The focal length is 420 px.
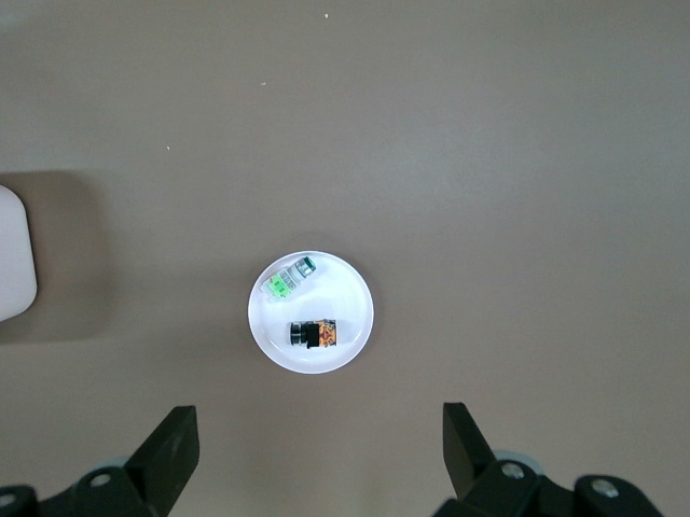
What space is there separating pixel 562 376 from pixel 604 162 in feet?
1.07

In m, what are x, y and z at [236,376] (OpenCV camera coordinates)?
(-0.171, 0.179, 0.642)

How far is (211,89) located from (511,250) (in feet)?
1.62

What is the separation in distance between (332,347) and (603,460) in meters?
0.46

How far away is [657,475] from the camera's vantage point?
64.9cm

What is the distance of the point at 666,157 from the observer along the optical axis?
595 millimetres

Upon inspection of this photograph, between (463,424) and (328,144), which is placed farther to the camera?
(328,144)

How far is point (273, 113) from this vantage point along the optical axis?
59.6 centimetres

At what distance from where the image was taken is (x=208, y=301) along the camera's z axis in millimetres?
628

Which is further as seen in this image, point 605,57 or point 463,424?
point 605,57

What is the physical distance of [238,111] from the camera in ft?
1.96

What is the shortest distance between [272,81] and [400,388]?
49.2 cm

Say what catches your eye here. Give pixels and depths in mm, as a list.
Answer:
- orange switch [314,334]: 602 mm
- white plate [350,291]: 621 mm

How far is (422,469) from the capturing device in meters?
0.66

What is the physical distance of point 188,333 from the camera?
63.4cm

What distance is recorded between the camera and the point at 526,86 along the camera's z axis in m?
0.59

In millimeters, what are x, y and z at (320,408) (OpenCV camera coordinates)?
(-41, 231, 646)
